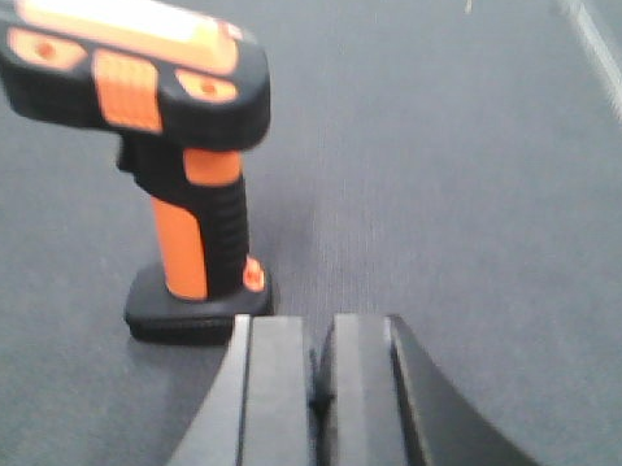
Depth to point (242, 57), please. I need it in inches. Tell me briefly. -> Roughly 9.9 inches.
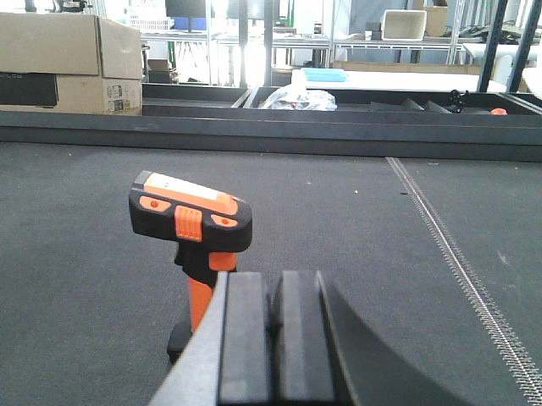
Depth to point (295, 193), please. I need it in inches. Tell me briefly. -> Roughly 30.9 inches.
